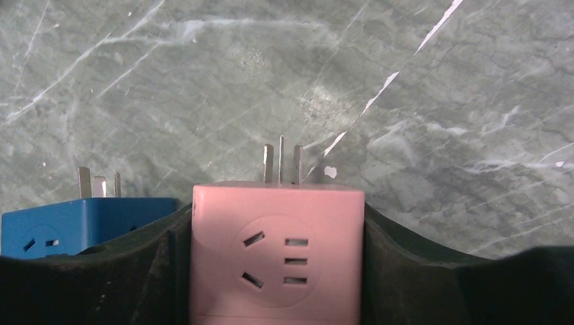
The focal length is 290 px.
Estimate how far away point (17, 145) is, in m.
0.22
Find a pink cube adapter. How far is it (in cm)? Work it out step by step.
Pixel: (277, 230)
Endpoints: (191, 230), (362, 230)
Apparent size = 362 - 191 = 171 px
Physical size ~ 5.8 cm
Distance from the camera = focal length * physical size / apparent size = 290 * 5.8 / 171 = 9.8 cm
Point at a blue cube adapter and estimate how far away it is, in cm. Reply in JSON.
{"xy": [60, 228], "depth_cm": 13.1}
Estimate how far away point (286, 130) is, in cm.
16.6
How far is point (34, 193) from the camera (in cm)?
21.6
